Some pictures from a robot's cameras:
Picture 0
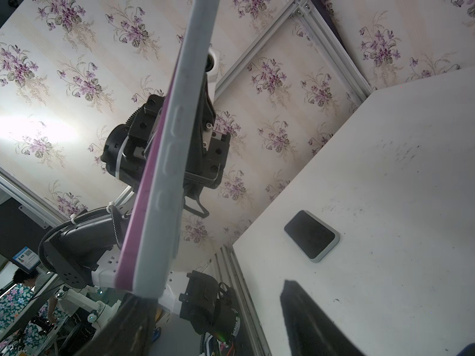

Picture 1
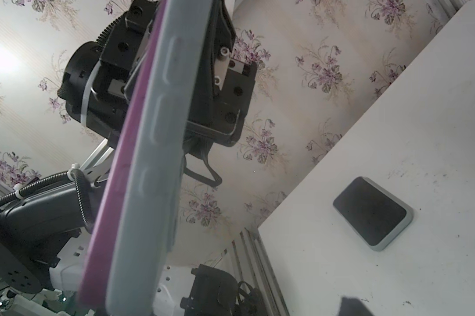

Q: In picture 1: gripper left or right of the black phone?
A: left
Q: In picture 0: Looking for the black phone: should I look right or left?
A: right
